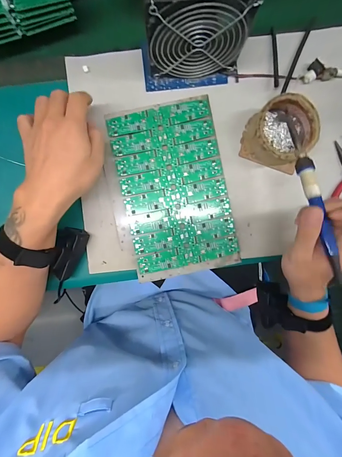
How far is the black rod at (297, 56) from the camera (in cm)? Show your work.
Endpoints: (313, 18), (281, 93)
True size ~ 12.0 cm
Size in the image = sqrt((313 - 281)**2 + (93 - 18)**2) = 82 px
Focal length ~ 240 px
Distance = focal length * true size / size in the image = 240 * 12.0 / 82 = 35.1 cm
